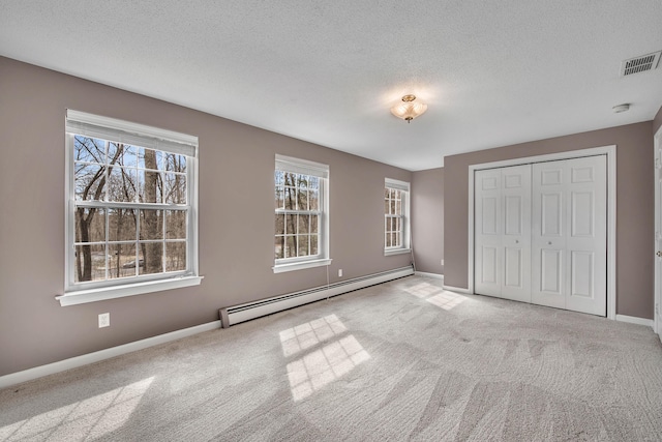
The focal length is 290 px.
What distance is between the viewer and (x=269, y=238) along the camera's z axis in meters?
3.88

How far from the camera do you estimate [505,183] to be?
4.52m

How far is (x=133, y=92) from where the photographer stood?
9.08ft

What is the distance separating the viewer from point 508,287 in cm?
452

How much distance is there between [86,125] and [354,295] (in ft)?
13.0

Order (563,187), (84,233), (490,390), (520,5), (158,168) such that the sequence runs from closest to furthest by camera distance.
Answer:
1. (520,5)
2. (490,390)
3. (84,233)
4. (158,168)
5. (563,187)

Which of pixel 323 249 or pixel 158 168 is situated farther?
pixel 323 249

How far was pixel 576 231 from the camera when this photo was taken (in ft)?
12.8

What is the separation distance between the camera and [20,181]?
223cm

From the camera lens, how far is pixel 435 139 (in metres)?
4.20

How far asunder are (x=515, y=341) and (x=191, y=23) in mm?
3890

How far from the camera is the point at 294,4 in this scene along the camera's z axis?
166cm

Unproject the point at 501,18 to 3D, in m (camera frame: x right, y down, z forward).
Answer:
(1.02, -1.22, 1.74)

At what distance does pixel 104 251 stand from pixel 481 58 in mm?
3580

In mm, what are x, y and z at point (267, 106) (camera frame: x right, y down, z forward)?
(-669, -1208, 3049)

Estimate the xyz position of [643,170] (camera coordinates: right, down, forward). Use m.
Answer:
(3.73, -0.60, 3.46)

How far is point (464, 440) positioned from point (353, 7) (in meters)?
2.54

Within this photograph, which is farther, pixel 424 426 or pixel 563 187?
pixel 563 187

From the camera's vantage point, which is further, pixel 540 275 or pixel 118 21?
pixel 540 275

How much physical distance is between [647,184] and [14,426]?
6130 millimetres

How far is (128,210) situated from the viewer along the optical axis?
2814mm

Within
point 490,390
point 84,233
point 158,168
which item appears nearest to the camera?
point 490,390

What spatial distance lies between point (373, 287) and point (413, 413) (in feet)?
11.4
